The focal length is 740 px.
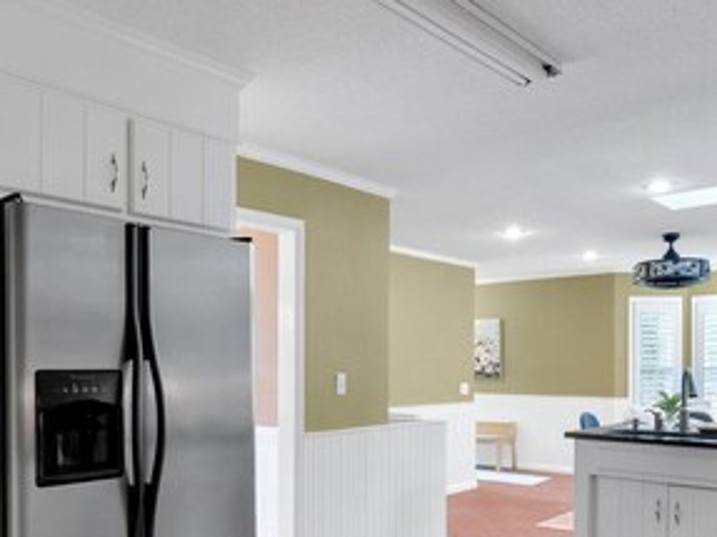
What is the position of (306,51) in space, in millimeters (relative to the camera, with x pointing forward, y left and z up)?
(2883, 214, 794)

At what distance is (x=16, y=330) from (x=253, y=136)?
2115 mm

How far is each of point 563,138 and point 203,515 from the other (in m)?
2.71

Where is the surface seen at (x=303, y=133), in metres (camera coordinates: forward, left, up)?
(3.84, 0.30, 0.66)

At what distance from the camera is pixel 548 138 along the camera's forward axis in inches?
159

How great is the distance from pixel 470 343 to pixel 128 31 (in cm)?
629

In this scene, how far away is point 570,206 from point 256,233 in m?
2.41

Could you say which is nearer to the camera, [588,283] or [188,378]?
[188,378]

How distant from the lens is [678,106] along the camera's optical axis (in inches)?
142

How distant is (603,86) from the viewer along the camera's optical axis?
10.9 ft

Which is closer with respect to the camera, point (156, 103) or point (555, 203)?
point (156, 103)

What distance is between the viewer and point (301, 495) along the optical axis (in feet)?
13.2

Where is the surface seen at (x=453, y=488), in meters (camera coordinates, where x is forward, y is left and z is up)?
(7.51, -0.96, -2.29)

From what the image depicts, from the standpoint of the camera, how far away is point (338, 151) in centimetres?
414

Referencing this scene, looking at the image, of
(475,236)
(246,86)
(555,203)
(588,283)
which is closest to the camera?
(246,86)

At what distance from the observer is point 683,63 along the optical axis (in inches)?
123

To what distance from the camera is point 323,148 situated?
13.4 ft

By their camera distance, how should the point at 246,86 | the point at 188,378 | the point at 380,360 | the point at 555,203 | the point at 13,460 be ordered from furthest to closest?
the point at 555,203
the point at 380,360
the point at 246,86
the point at 188,378
the point at 13,460

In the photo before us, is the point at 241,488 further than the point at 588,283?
No

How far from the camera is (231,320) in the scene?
2.60 m

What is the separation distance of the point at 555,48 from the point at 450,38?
48 cm

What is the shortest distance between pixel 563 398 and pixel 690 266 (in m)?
4.26

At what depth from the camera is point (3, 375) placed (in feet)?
6.48
